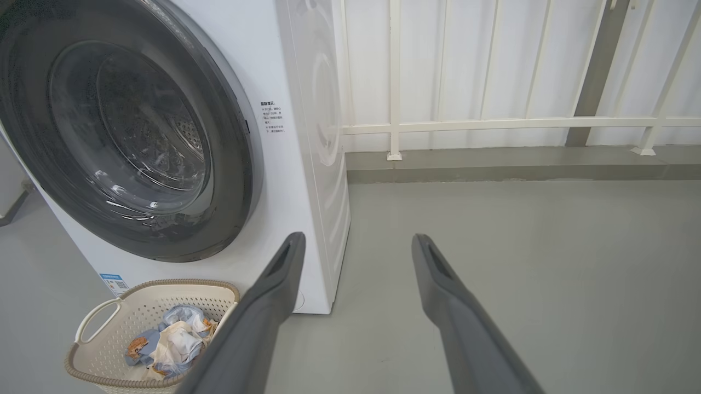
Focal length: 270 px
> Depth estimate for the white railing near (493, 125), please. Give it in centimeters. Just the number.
114.5
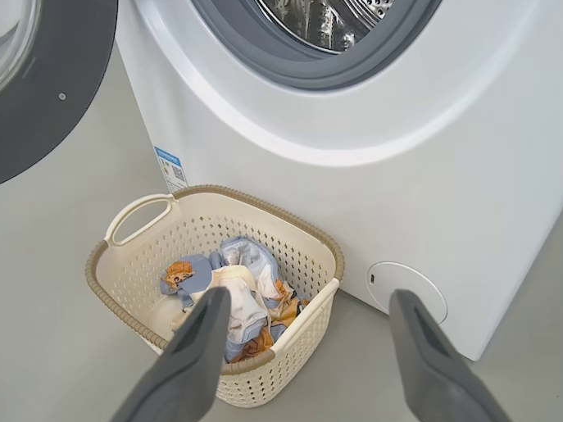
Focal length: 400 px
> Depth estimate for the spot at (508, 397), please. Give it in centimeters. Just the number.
44.4
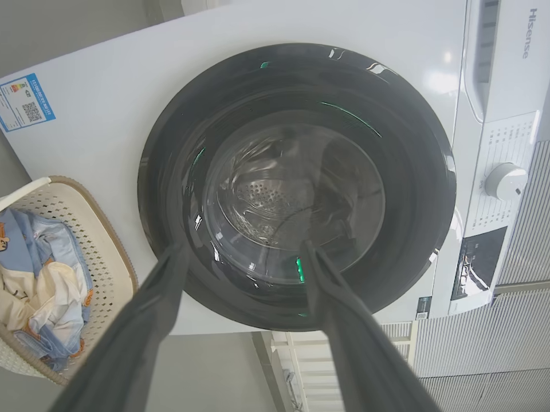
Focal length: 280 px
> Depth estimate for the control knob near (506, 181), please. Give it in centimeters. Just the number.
41.9
